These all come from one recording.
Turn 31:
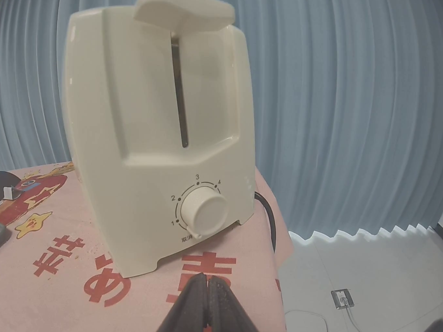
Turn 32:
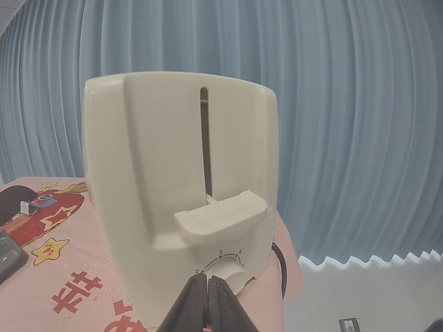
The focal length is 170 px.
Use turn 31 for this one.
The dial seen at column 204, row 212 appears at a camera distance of 10.0 centimetres.
